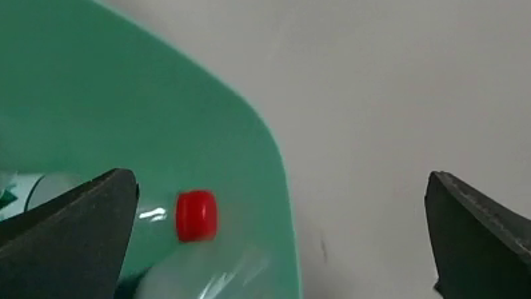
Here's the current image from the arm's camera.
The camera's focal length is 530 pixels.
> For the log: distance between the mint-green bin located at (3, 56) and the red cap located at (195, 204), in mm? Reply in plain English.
The mint-green bin located at (3, 56) and the red cap located at (195, 204) are 128 millimetres apart.
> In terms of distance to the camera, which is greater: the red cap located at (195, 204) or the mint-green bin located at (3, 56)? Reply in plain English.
Depth comparison of the red cap located at (195, 204) and the mint-green bin located at (3, 56): the farther is the red cap.
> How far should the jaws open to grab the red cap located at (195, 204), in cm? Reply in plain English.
The width across the red cap located at (195, 204) works out to 2.4 centimetres.
